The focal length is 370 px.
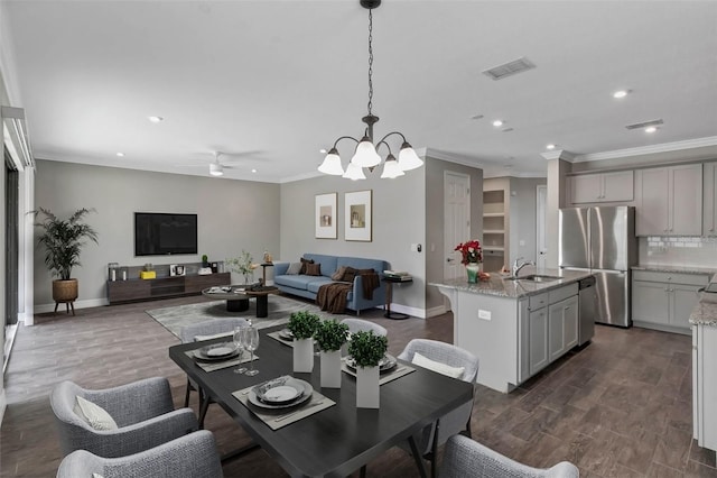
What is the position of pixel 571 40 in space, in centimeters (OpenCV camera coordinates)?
(144, -133, 250)

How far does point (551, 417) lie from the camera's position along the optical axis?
111 inches

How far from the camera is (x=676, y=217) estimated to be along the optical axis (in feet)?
17.0

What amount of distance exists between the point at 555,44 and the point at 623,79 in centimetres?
103

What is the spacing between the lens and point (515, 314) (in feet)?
10.4

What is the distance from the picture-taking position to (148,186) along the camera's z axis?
7.45 m

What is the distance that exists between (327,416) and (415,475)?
1115 millimetres

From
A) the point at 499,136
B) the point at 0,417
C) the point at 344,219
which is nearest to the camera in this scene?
the point at 0,417

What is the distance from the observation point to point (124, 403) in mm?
1894

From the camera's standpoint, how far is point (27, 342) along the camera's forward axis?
15.3ft

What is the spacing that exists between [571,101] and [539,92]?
0.48 m

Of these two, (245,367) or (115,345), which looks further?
(115,345)

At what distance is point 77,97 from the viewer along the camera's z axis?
3553 mm

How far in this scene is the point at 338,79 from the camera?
3.12 meters

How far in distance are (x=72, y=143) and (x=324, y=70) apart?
4.65m

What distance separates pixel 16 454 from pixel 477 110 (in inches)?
184

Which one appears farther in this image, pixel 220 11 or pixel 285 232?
pixel 285 232

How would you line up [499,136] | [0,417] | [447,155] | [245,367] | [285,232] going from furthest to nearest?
[285,232], [447,155], [499,136], [0,417], [245,367]

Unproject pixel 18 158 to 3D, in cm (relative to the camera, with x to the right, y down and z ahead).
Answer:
(-427, -101, 466)

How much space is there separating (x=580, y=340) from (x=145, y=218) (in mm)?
7652

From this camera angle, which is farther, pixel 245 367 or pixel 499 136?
pixel 499 136

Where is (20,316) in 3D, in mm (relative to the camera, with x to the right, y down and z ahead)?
(-5213, 1202, 5723)

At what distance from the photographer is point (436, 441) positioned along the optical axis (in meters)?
1.69
